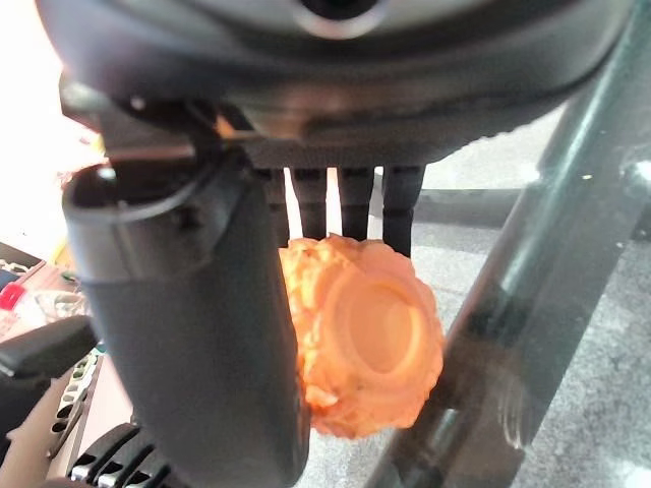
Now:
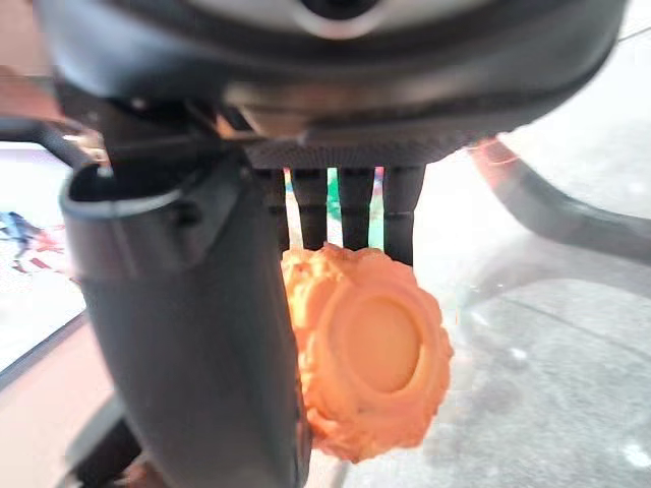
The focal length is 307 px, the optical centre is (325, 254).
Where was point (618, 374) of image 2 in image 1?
[442, 310]
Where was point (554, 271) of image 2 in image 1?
hidden
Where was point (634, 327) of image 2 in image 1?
[446, 273]
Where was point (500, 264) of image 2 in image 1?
hidden
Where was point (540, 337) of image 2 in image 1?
hidden
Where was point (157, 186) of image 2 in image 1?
moved
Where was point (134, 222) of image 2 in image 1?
moved
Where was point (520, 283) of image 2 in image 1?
hidden
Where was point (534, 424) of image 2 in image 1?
hidden
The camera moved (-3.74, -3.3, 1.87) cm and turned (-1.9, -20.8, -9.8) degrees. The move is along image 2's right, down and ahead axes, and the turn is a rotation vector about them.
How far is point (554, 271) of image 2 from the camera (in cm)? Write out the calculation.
Match in image 1: hidden, so can't triangulate
Estimated depth: about 58.5 cm
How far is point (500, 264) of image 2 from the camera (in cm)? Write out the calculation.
Match in image 1: hidden, so can't triangulate
Estimated depth: about 71.1 cm
